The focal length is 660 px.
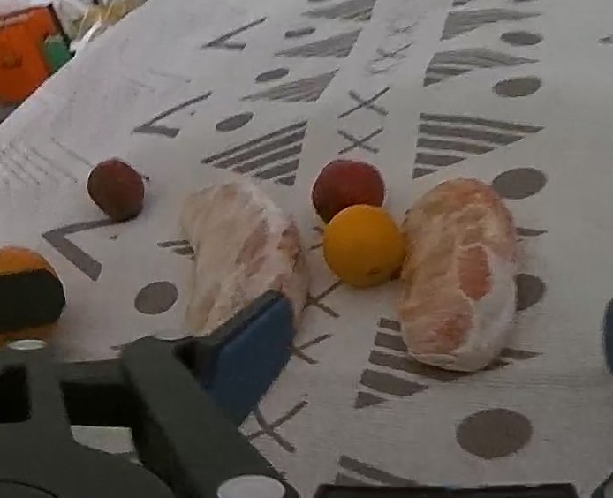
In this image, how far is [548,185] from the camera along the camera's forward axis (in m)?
0.210

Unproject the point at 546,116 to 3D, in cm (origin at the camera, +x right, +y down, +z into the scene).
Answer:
(8.8, -4.9, 23.0)

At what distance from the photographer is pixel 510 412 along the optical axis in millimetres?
160

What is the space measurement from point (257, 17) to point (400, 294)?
0.863 feet

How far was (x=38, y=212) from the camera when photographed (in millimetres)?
306

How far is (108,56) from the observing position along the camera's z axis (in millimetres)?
439

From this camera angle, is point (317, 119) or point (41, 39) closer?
point (317, 119)

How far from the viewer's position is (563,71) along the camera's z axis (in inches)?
9.66

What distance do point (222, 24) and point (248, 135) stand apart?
161 millimetres

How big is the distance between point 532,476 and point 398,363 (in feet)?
0.170

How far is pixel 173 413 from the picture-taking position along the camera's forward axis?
7.8 cm

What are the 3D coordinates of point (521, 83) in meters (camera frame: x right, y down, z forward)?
(0.084, -0.065, 0.245)

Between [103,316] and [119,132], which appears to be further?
[119,132]

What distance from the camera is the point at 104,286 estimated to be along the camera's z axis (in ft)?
0.821

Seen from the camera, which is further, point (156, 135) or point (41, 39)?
point (41, 39)

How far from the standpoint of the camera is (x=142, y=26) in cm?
46.4

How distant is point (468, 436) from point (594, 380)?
0.117ft

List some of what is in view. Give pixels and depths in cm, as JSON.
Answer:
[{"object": "small orange citrus", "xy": [364, 245], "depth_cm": 19.8}, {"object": "peeled pinkish pomelo segment", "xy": [461, 274], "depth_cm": 17.5}, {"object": "dark reddish-brown fruit", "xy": [117, 187], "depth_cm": 27.0}, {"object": "small red fruit", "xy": [346, 185], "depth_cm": 22.1}]
